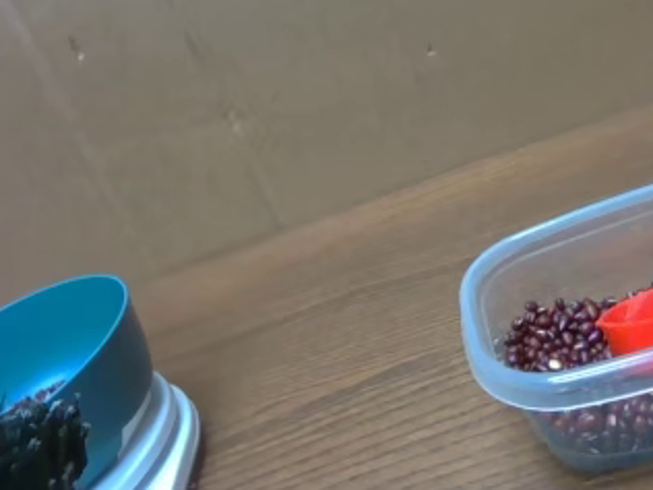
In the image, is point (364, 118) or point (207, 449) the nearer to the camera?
point (207, 449)

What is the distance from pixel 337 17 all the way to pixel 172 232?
266 millimetres

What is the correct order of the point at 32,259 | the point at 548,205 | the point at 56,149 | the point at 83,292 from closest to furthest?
1. the point at 83,292
2. the point at 548,205
3. the point at 56,149
4. the point at 32,259

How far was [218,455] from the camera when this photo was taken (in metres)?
0.42

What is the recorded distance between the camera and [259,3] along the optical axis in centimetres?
56.5

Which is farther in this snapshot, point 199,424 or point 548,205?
point 548,205

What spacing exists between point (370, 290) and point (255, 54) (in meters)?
0.24

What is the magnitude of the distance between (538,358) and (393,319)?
0.495 ft

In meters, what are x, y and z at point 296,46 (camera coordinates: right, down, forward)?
(-0.025, -0.173, 0.578)

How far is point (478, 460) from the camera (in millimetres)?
325

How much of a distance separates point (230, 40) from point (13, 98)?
8.16 inches

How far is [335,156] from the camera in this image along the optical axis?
0.62 metres

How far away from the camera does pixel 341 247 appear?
578 mm

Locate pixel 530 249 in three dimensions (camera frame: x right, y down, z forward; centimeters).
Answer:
(10.4, 0.2, 33.2)

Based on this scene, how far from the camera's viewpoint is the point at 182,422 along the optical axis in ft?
1.37

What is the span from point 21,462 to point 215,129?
1.823 feet

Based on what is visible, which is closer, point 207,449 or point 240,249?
point 207,449

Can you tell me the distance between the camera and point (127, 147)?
25.25 inches

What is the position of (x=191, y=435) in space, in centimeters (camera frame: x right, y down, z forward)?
(-7.7, 11.0, 41.1)

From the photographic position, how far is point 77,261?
0.70 metres

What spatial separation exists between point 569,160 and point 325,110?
219mm

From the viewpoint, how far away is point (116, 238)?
68.7cm

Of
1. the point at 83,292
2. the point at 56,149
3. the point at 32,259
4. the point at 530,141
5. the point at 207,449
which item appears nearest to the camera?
the point at 207,449
